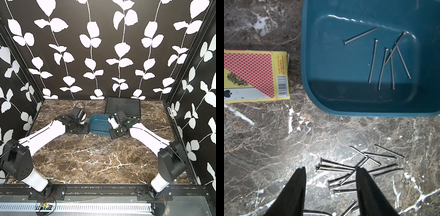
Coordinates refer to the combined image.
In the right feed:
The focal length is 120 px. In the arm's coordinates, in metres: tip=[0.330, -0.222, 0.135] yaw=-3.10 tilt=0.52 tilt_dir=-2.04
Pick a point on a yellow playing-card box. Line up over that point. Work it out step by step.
Yellow playing-card box: at (242, 74)
Spot straight below the gripper: (313, 135)
Offset right in the image ≈ -0.097 m
Offset up in the image ≈ 0.088 m
Image right, in the arm's axes = (cos(yaw), sin(yaw)) = (cos(-3.10), sin(-3.10)) = (-0.999, -0.042)
Image up, in the arm's axes = (-sin(yaw), cos(yaw)) = (0.042, -0.999)
Move = offset right * image right + offset up * image up = -0.097 * (-0.999, -0.042) + 0.088 * (0.042, -0.999) = (0.101, -0.084) m
Target = tip + move = (0.330, -0.222) + (0.101, -0.084) = (0.431, -0.306) m
Length of the move = sqrt(0.101^2 + (-0.084)^2) = 0.131 m
Lined up before moving (within 0.02 m)? 0.131 >= 0.02, so no
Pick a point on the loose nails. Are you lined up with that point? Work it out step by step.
Loose nails: at (337, 164)
Spot straight below the gripper: (313, 135)
Offset right in the image ≈ 0.043 m
Offset up in the image ≈ -0.053 m
Image right, in the arm's axes = (cos(yaw), sin(yaw)) = (cos(-3.10), sin(-3.10)) = (-0.999, -0.042)
Image up, in the arm's axes = (-sin(yaw), cos(yaw)) = (0.042, -0.999)
Move = offset right * image right + offset up * image up = 0.043 * (-0.999, -0.042) + (-0.053) * (0.042, -0.999) = (-0.045, 0.051) m
Target = tip + move = (0.330, -0.222) + (-0.045, 0.051) = (0.285, -0.171) m
Length of the move = sqrt((-0.045)^2 + 0.051^2) = 0.068 m
Lined up (within 0.02 m)? 0.068 >= 0.02, so no
